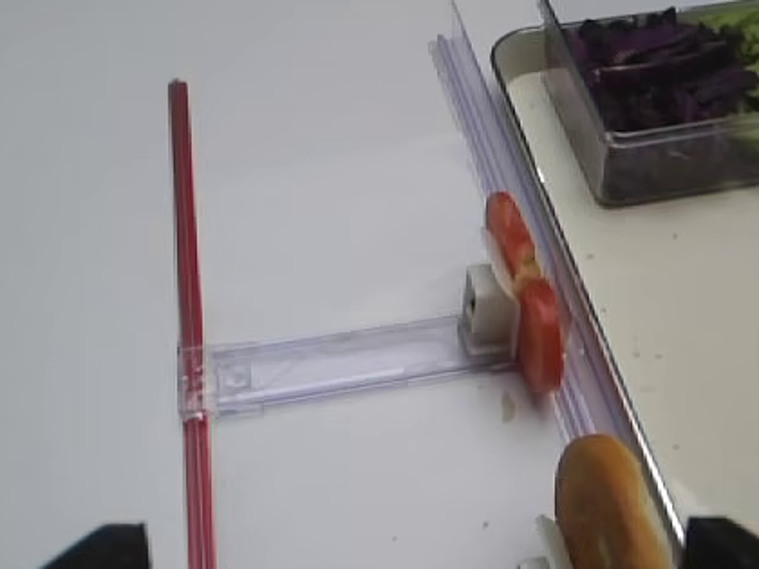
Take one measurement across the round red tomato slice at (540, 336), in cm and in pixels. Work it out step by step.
Actual size ≈ 4.7 cm
Edges: (540, 280), (540, 394)
Size in the image = 394 - 280 = 114 px
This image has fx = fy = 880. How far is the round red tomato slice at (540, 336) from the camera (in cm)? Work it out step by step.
Depth = focal length × actual size / size in the image = 880 × 4.7 / 114 = 36.3 cm
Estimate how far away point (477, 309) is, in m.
0.386
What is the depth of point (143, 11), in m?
0.580
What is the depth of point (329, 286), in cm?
44.2
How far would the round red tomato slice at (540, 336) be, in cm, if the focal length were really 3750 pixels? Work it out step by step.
Depth = focal length × actual size / size in the image = 3750 × 4.7 / 114 = 154.6 cm
